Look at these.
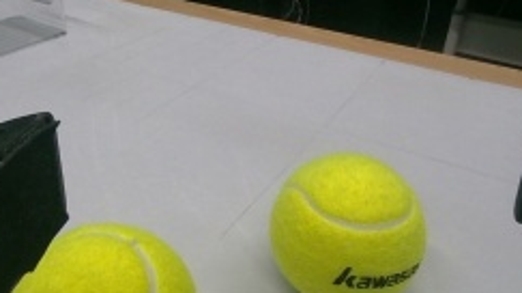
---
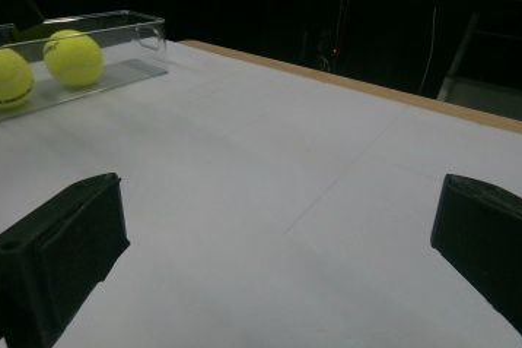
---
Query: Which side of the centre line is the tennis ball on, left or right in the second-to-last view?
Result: Right.
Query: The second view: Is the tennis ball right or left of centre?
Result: Left.
